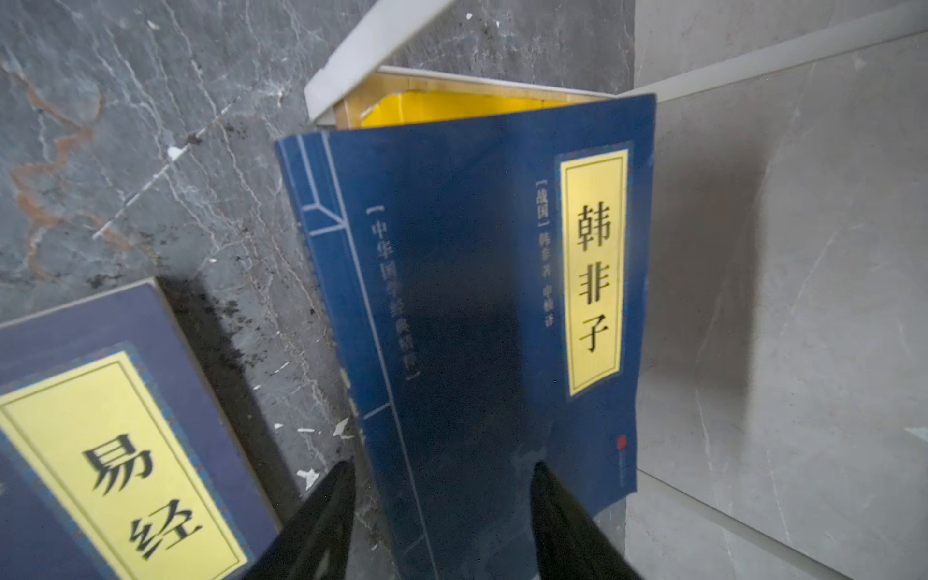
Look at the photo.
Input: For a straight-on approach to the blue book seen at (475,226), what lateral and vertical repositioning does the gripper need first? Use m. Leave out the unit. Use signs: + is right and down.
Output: (0.01, -0.06)
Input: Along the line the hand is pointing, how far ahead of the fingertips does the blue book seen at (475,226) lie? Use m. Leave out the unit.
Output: 0.04
